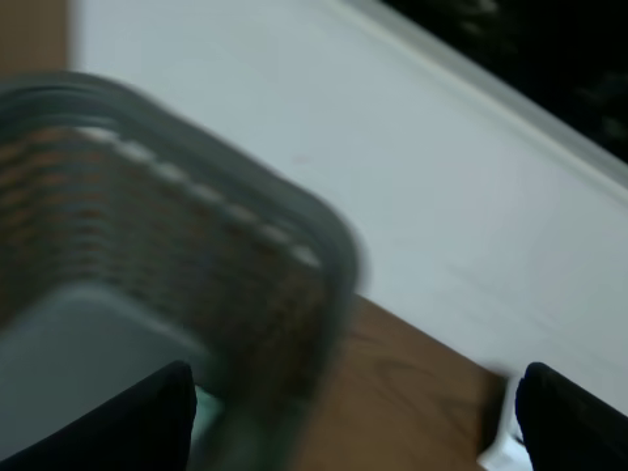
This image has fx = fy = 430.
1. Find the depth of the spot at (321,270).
36.3 cm
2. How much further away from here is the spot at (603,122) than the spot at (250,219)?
8.1 cm
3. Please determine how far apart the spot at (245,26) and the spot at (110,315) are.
36.8 cm
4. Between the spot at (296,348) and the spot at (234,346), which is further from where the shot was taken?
The spot at (234,346)
